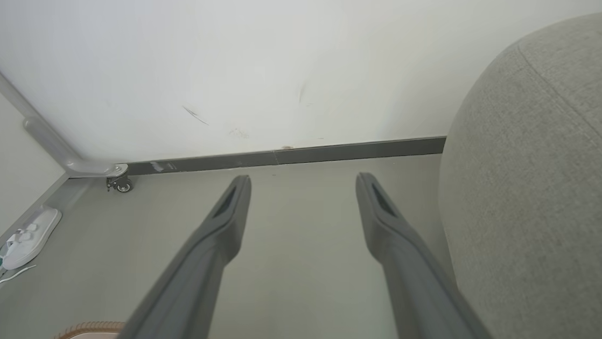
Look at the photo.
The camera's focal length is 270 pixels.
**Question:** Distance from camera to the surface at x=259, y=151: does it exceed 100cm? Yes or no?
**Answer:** No

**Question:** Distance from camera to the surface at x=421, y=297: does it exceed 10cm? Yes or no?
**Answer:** No

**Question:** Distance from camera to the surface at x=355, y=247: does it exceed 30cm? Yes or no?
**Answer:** Yes

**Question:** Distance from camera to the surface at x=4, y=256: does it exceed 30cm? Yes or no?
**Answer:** Yes

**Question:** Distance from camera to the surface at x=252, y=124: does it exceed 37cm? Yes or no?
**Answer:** Yes

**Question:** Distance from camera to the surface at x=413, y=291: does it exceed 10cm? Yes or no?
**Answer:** No

